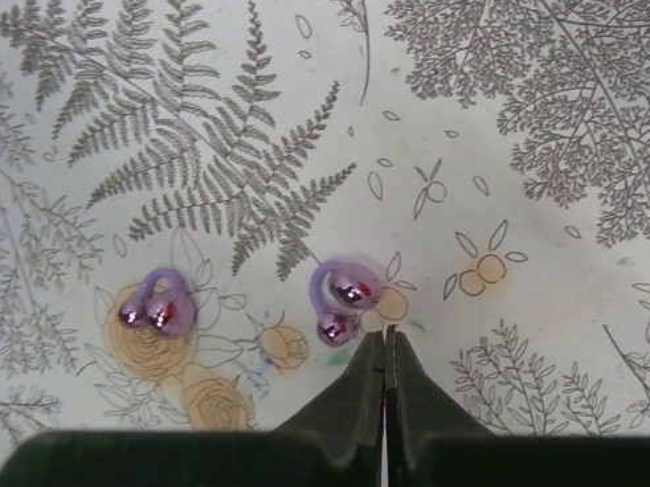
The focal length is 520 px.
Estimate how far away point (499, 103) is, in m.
0.167
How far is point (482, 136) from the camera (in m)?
0.169
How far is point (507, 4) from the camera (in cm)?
16.3
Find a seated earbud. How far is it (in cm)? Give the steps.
Pixel: (168, 311)
Endpoints: (153, 328), (169, 269)
Apparent span = √((169 − 153)² + (328 − 269)²) = 61 px
Actual span ≈ 2.3 cm
Depth = focal length × actual span / apparent span = 520 × 2.3 / 61 = 19.6 cm
